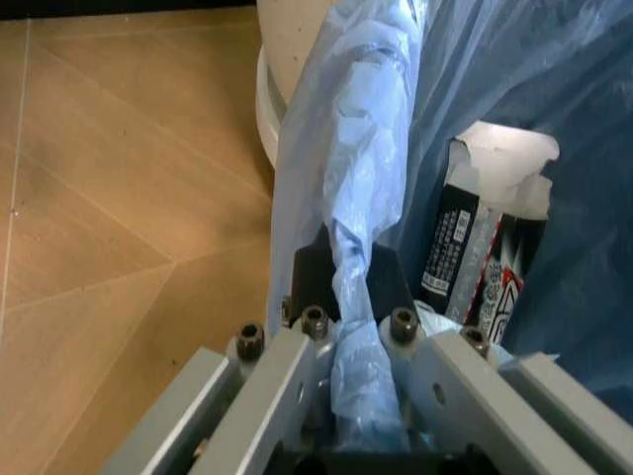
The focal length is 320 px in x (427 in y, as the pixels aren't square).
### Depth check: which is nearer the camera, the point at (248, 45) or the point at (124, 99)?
point at (124, 99)

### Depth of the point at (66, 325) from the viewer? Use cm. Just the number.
39.7

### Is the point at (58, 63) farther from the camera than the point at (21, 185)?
yes

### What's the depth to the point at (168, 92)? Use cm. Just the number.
56.8

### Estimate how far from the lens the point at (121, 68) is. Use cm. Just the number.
57.1

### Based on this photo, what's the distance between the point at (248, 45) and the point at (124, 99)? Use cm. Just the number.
25.0

